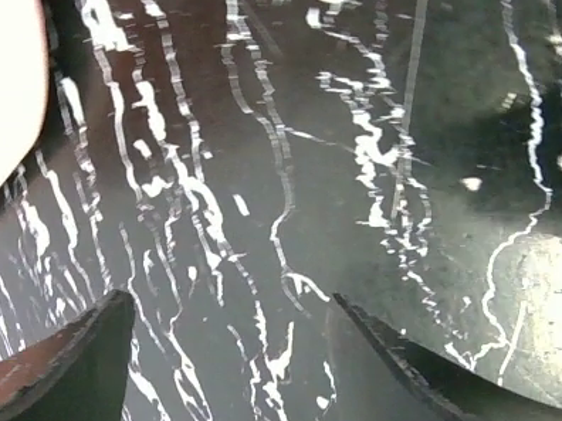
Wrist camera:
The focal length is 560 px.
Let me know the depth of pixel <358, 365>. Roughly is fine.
120 millimeters
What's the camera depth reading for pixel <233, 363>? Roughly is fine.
284 millimeters
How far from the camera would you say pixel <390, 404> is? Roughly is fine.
93 millimeters
